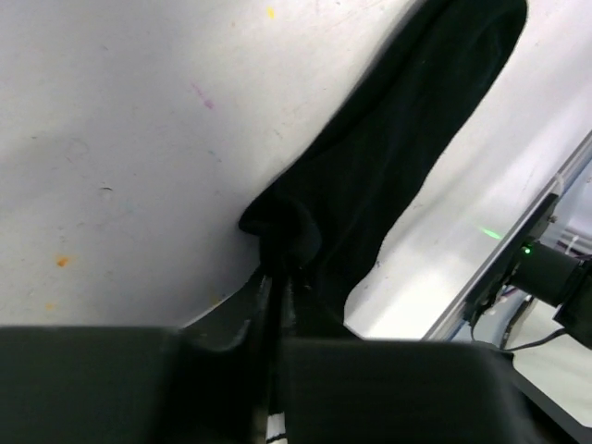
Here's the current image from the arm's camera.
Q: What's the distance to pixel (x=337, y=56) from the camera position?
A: roughly 12.6 cm
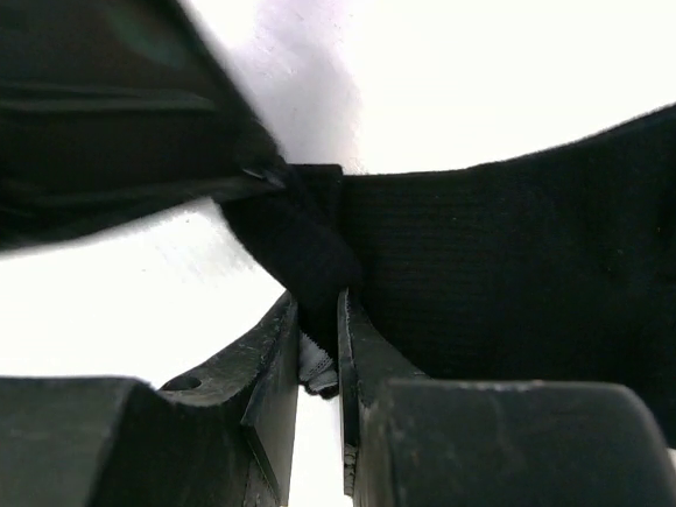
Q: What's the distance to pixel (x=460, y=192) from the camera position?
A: roughly 14.4 cm
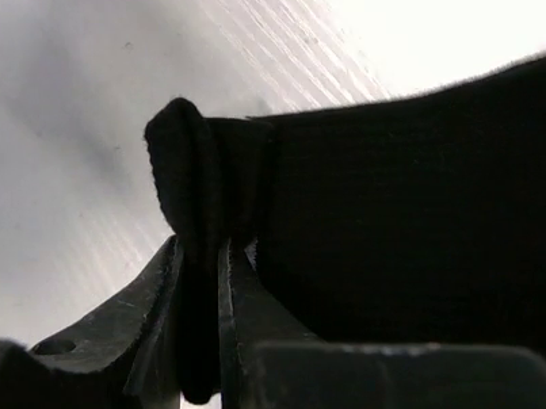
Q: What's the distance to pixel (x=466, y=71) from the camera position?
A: roughly 12.8 cm
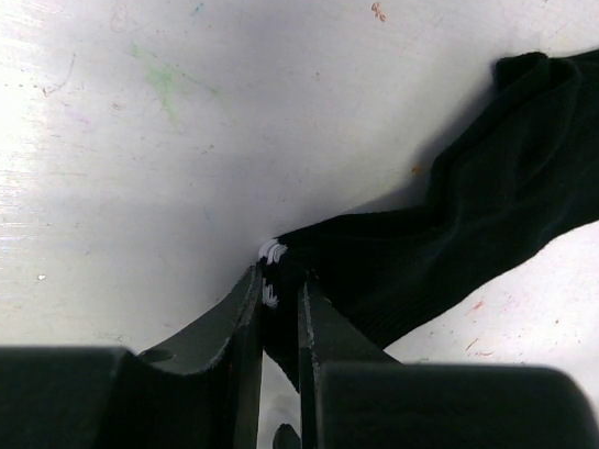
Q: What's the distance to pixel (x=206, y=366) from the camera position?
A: roughly 6.5 cm
